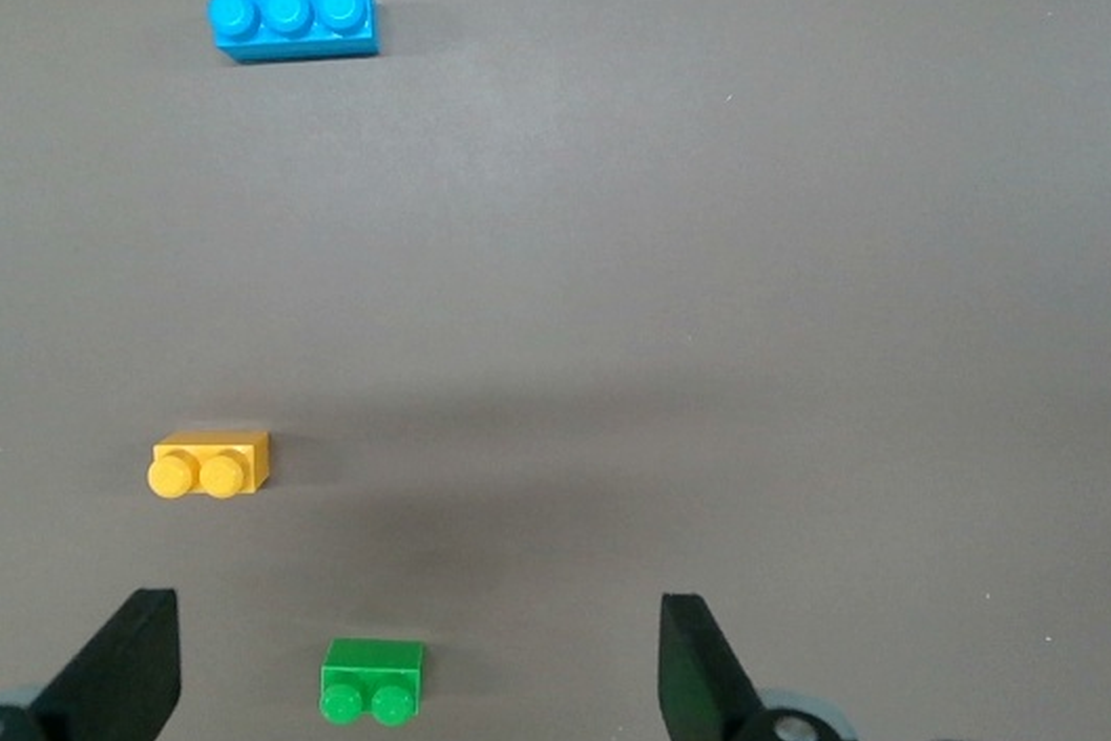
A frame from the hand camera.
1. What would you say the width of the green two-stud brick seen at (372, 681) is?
I'd say 64mm.
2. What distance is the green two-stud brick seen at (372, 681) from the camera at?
Somewhere near 514mm.
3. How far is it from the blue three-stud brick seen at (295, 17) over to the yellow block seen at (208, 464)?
Around 267mm.
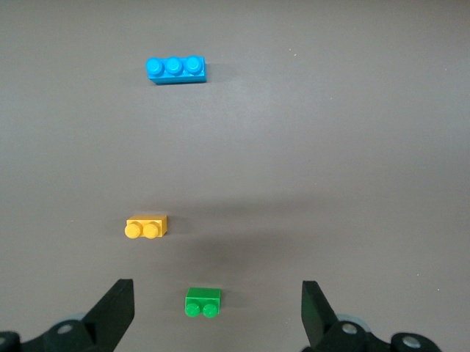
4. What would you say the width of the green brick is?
I'd say 65mm.
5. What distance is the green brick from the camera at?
Somewhere near 515mm.
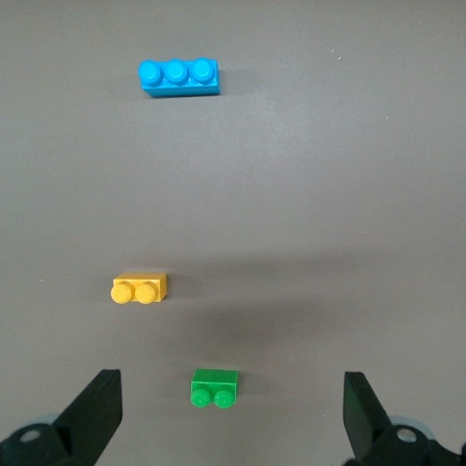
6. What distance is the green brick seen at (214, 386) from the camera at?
Somewhere near 518mm.
